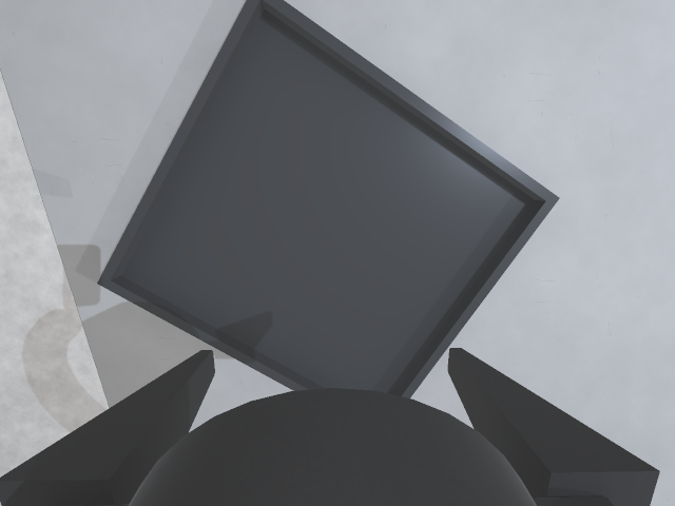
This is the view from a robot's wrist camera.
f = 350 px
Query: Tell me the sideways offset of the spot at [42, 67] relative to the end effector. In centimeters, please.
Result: 20.6cm left
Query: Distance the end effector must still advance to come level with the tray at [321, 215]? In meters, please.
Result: Approximately 0.152m
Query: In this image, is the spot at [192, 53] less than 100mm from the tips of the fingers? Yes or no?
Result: No
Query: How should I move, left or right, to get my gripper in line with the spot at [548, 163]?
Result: Right
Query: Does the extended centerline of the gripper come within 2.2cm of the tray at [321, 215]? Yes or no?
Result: No
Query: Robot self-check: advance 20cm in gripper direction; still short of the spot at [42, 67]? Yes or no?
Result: No
